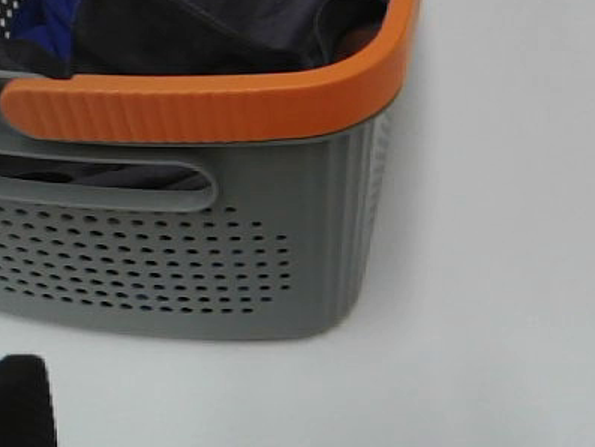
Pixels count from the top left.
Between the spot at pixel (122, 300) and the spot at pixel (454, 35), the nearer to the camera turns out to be the spot at pixel (122, 300).
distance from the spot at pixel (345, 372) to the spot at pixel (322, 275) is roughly 6.6 cm
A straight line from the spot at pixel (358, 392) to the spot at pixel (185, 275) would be 11.2 cm long.
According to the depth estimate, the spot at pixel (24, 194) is 31.3 cm from the camera.
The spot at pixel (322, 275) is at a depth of 36.2 cm.
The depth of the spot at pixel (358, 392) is 38.9 cm.
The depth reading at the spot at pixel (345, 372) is 39.6 cm.
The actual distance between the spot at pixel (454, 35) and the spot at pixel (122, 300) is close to 35.7 cm.
